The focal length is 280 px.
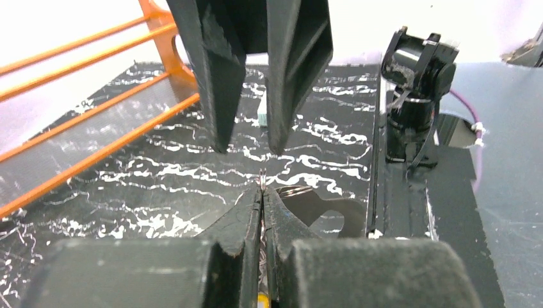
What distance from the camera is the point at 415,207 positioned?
350 mm

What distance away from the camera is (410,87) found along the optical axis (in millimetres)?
384

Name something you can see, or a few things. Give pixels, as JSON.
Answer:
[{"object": "keyring", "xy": [263, 179]}]

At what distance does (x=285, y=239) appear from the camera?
0.252 ft

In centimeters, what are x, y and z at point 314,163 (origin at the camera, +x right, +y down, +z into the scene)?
(7.4, 1.0, 43.0)

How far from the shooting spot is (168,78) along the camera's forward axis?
70.0cm

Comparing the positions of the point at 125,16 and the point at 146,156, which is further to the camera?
the point at 125,16

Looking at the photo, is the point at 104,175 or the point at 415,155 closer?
the point at 415,155

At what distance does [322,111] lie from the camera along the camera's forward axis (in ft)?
1.740

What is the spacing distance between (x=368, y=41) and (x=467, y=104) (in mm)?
279

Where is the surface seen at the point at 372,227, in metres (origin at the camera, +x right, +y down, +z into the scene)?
(0.130, 0.087, 0.339)

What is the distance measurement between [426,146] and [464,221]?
11.2 centimetres

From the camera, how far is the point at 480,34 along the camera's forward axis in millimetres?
586

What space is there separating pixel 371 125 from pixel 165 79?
20.04 inches

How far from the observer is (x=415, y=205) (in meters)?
0.353

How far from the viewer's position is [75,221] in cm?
40.3

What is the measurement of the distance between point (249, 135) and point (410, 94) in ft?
0.875

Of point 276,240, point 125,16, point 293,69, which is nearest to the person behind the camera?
point 276,240
